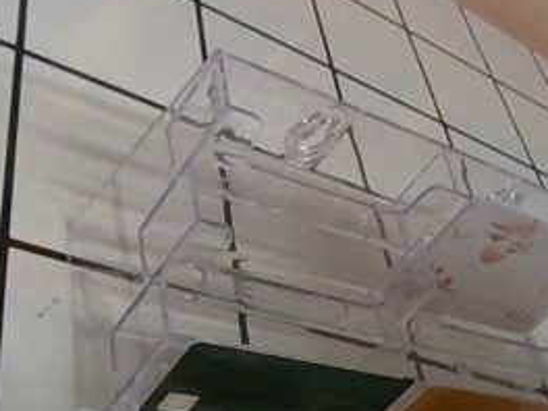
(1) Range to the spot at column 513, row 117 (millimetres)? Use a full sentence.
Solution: The spot at column 513, row 117 appears at a camera distance of 649 mm.
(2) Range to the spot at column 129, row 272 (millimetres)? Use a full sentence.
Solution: The spot at column 129, row 272 appears at a camera distance of 302 mm.
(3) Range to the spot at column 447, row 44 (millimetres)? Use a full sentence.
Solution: The spot at column 447, row 44 appears at a camera distance of 659 mm.
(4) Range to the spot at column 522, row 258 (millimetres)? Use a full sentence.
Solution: The spot at column 522, row 258 appears at a camera distance of 319 mm.
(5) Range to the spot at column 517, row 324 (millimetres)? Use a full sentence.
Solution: The spot at column 517, row 324 appears at a camera distance of 343 mm.
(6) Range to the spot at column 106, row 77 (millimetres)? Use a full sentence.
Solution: The spot at column 106, row 77 appears at a camera distance of 361 mm.
